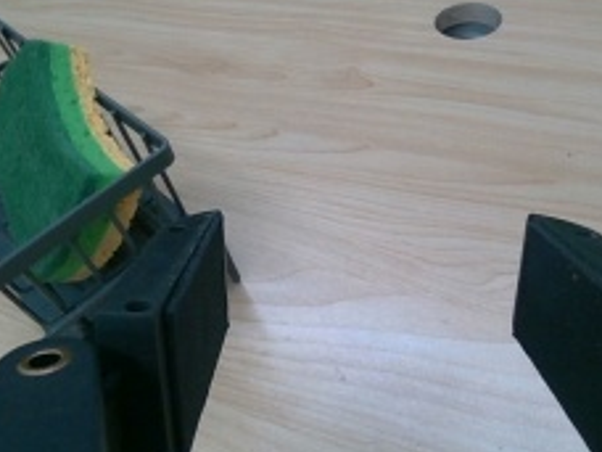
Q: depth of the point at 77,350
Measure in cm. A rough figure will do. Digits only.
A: 7
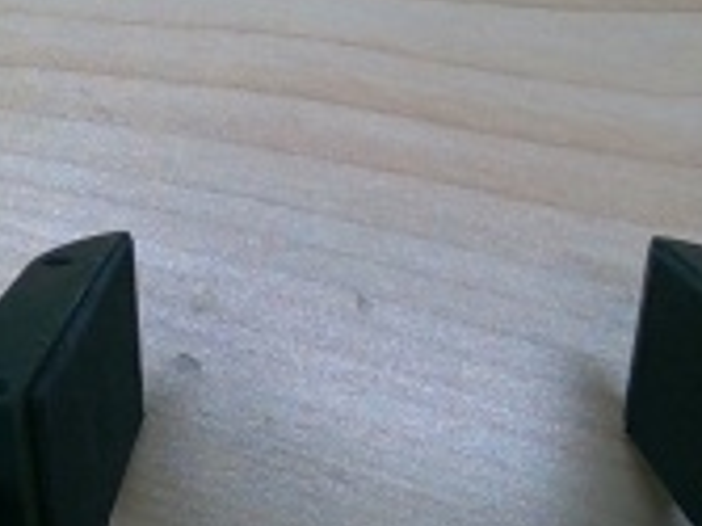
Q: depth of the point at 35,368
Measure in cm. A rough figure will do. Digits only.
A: 7
